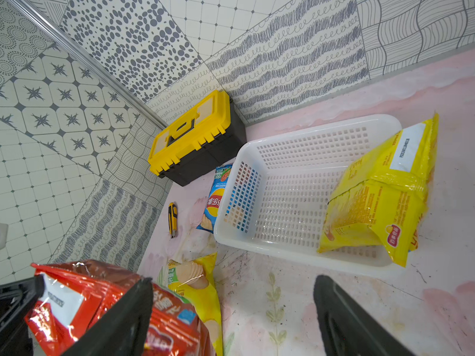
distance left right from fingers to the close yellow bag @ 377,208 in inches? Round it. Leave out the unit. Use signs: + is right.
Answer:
7
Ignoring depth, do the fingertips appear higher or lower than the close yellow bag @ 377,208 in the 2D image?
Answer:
lower
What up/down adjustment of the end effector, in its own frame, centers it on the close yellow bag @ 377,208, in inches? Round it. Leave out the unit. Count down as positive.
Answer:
2
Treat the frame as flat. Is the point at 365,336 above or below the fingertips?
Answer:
below
